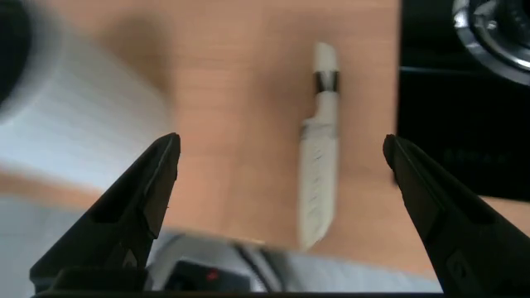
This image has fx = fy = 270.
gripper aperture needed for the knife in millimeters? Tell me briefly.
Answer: Around 44 mm across.
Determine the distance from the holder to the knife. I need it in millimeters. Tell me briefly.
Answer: Close to 258 mm.
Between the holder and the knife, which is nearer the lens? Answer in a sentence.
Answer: The holder sits closer.
